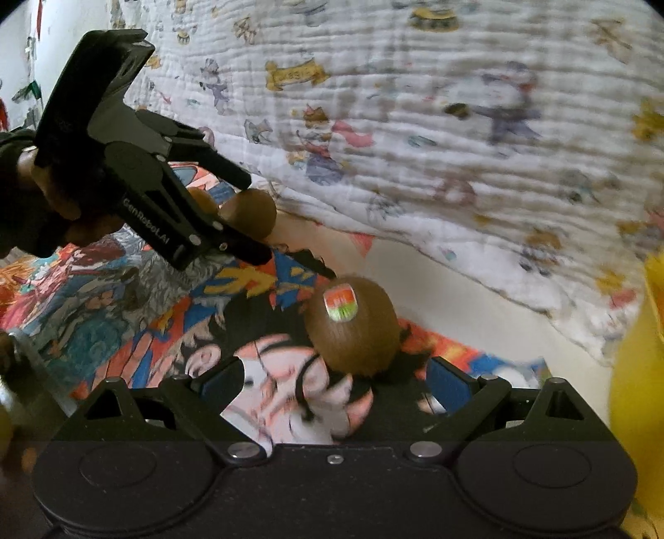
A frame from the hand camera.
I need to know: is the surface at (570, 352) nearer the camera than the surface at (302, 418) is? Nope
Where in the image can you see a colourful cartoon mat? (125, 315)
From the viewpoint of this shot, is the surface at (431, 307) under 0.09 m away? Nope
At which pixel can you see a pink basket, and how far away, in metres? I don't see the pink basket anywhere in the frame.
